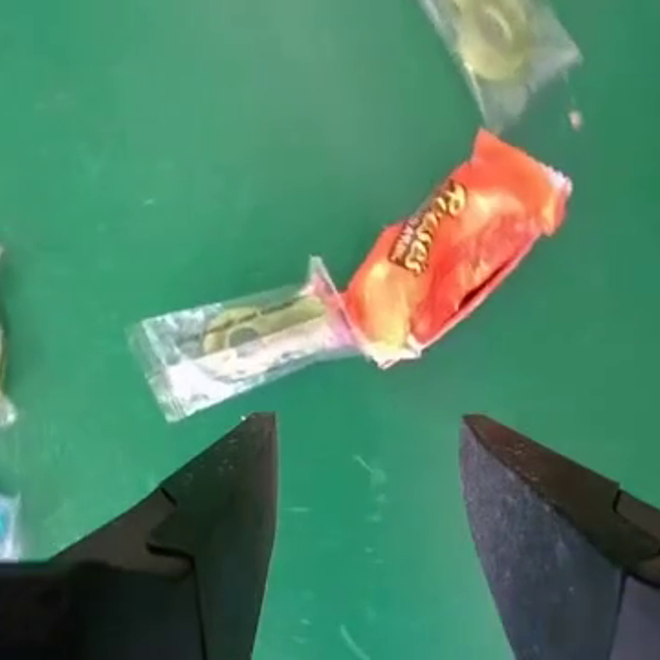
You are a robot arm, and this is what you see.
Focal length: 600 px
Input: Align with the orange-red sweet @ [461, 239]: left or right?
Output: right
Input: how far up or down should you move the gripper, in its own frame, to line up on the orange-red sweet @ [461, 239]? Answer in millimeters. Leave out the unit. Count up as positive.
Output: 20
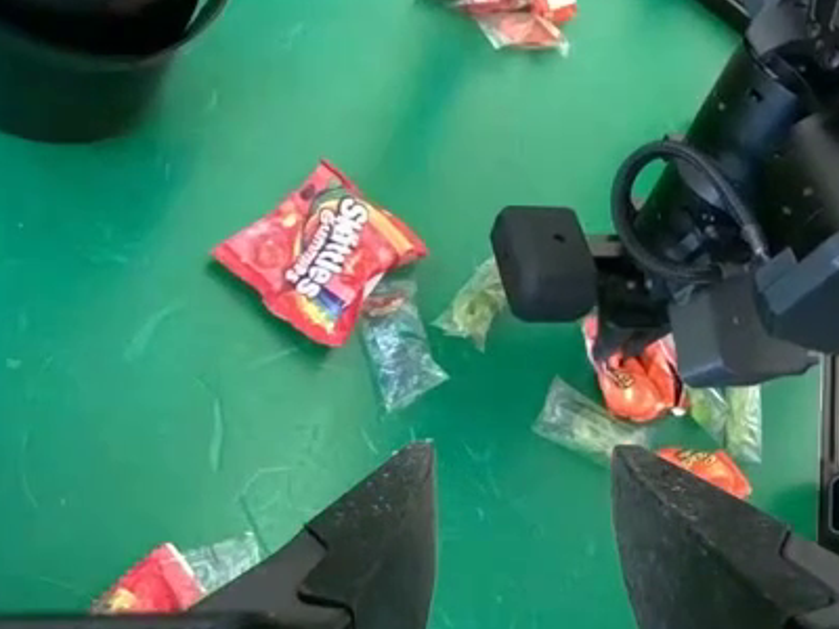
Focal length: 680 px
Input: Align with the black cup @ [38, 47]: left or right?
Output: left
Input: how far up or down should you move the gripper, in its own frame, to line up on the black cup @ [38, 47]? Answer in millimeters. Leave out the unit. Use signs: + is up.
Output: 77
